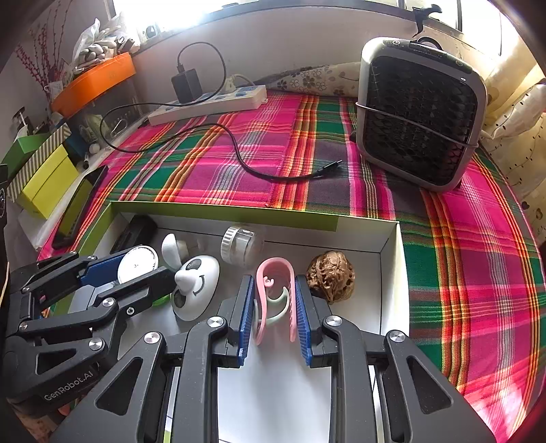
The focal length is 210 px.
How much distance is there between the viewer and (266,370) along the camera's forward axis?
3.91 inches

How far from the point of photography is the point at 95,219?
0.21 meters

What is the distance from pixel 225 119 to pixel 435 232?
319 mm

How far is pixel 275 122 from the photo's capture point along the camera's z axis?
0.881 feet

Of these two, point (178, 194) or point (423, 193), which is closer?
point (423, 193)

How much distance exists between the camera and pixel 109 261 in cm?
11.2

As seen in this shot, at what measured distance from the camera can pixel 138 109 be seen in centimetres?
43.5

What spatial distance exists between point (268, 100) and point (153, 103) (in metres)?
0.34

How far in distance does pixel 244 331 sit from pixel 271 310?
0.04 metres

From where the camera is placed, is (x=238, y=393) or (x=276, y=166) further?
(x=276, y=166)

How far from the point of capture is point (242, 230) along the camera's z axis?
12.7cm

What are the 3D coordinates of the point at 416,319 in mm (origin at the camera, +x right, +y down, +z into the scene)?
(94, 59, 102)

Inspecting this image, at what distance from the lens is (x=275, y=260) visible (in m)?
0.12

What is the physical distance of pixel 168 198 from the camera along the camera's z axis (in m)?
0.20

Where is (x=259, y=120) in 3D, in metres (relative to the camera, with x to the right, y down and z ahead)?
(-0.017, -0.160, 0.280)

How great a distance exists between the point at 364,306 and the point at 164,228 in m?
0.17

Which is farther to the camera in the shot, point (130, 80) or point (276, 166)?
point (130, 80)
